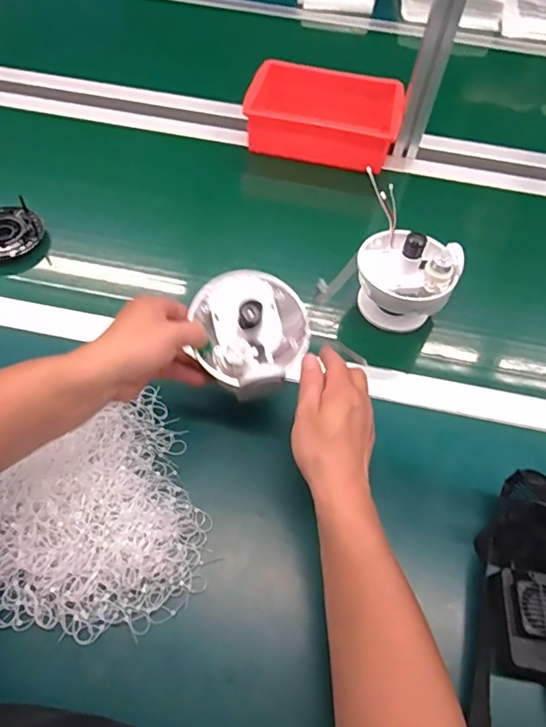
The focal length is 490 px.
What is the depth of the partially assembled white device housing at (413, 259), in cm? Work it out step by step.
Endpoints: (391, 183), (391, 331)
Physical size: about 18.4 cm
Apparent size = 331 - 183 = 148 px
Depth = focal length * physical size / apparent size = 490 * 18.4 / 148 = 60.9 cm
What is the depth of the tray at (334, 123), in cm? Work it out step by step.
Endpoints: (242, 102), (400, 128)
Physical size: about 26.6 cm
Apparent size = sqrt((400 - 242)^2 + (128 - 102)^2) = 160 px
Depth = focal length * physical size / apparent size = 490 * 26.6 / 160 = 81.5 cm
